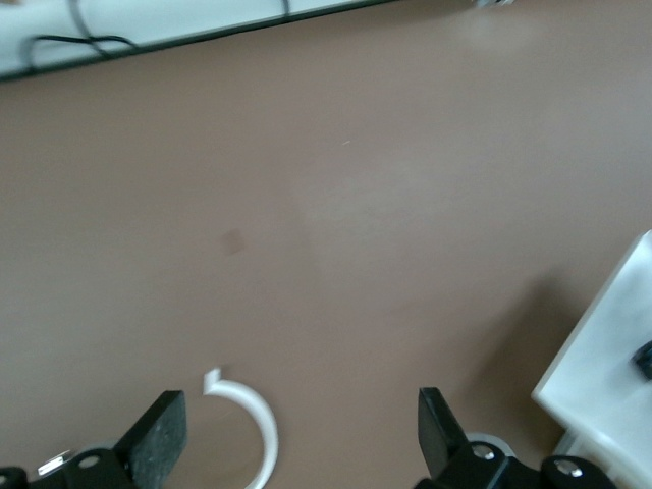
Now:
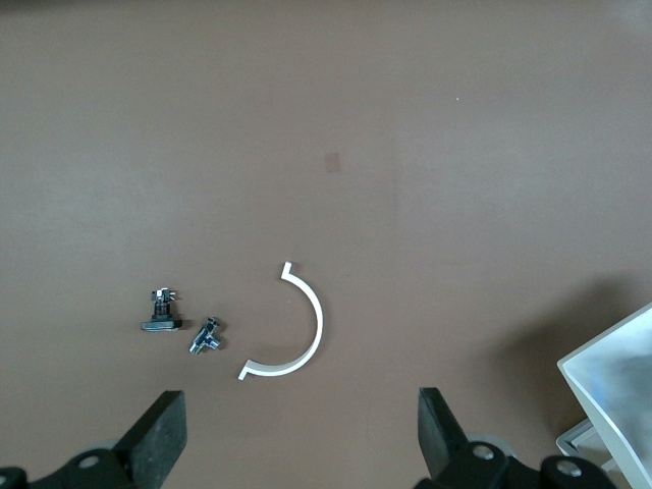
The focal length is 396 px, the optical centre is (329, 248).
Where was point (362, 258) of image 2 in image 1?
[295, 337]
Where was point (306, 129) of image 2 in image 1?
[192, 213]
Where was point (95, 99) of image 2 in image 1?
out of view
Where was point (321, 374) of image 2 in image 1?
[287, 486]
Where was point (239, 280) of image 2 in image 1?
hidden
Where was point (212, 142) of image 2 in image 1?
[81, 255]
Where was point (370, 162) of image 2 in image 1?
[274, 230]
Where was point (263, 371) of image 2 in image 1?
out of view
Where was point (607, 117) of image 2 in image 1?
[490, 129]
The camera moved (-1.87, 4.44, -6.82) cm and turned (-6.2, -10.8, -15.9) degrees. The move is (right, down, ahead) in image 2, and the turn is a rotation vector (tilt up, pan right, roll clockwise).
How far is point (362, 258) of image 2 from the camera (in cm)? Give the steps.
Same point in image 1: (295, 337)
Lens distortion: small
Without the rotation = (295, 337) rotated by (6.2, 10.8, 15.9) degrees = (352, 291)
Parallax in y = 291 - 258 = 33 px
Pixels from centre = 291 - 248 = 43 px
Depth = (focal length * move down - pixels from centre * move ahead) / parallax = (396 * 4.44 - 43 * (-6.82)) / 33 = (1758.24 - (-293.26)) / 33 = 2051.5 / 33 = 62.2 cm
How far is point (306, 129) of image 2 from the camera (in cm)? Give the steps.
Same point in image 1: (192, 213)
Lens distortion: small
Without the rotation = (192, 213) rotated by (6.2, 10.8, 15.9) degrees = (289, 147)
Parallax in y = 147 - 129 = 18 px
Pixels from centre = 147 - 248 = -101 px
Depth = (focal length * move down - pixels from centre * move ahead) / parallax = (396 * 4.44 - (-101) * (-6.82)) / 18 = (1758.24 - 688.82) / 18 = 1069.42 / 18 = 59.4 cm
